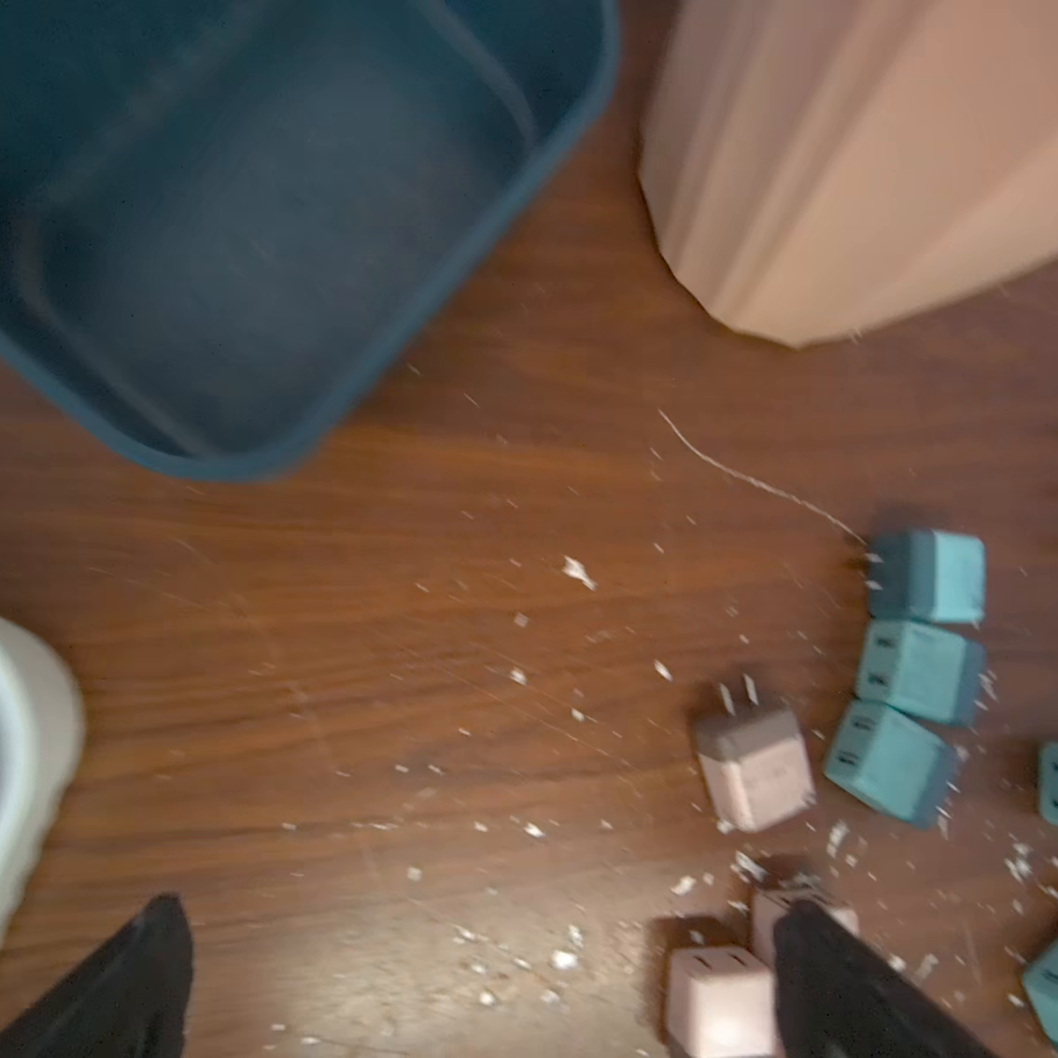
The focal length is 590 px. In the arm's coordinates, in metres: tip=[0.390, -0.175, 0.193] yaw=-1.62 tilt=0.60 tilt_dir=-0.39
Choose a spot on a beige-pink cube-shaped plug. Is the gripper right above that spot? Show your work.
Beige-pink cube-shaped plug: pixel (752, 755)
Going straight down, the gripper lands at: (387, 712)
Error right in the picture ~ 0.161 m
Error up in the picture ~ -0.019 m
Picture right, in the arm's axes = (cos(yaw), sin(yaw)) = (cos(-1.62), sin(-1.62)) = (-0.049, -0.999)
Picture up, in the arm's axes = (-sin(yaw), cos(yaw)) = (0.999, -0.049)
Move = error right * picture right + error up * picture up = 0.161 * (-0.049, -0.999) + (-0.019) * (0.999, -0.049) = (-0.027, -0.160) m
New position = tip + move = (0.390, -0.175) + (-0.027, -0.160) = (0.363, -0.335) m
Length of the move = sqrt((-0.027)**2 + (-0.160)**2) = 0.162 m
Lined up (within 0.02 m)? 0.162 >= 0.02, so no
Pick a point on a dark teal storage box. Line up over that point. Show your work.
Dark teal storage box: pixel (194, 196)
Going straight down, the gripper lands at: (387, 712)
Error right in the picture ~ -0.084 m
Error up in the picture ~ 0.206 m
Picture right, in the arm's axes = (cos(yaw), sin(yaw)) = (cos(-1.62), sin(-1.62)) = (-0.049, -0.999)
Picture up, in the arm's axes = (-sin(yaw), cos(yaw)) = (0.999, -0.049)
Move = error right * picture right + error up * picture up = -0.084 * (-0.049, -0.999) + 0.206 * (0.999, -0.049) = (0.210, 0.074) m
New position = tip + move = (0.390, -0.175) + (0.210, 0.074) = (0.600, -0.101) m
Length of the move = sqrt(0.210**2 + 0.074**2) = 0.223 m
Lined up already (within 0.02 m)? 0.223 >= 0.02, so no
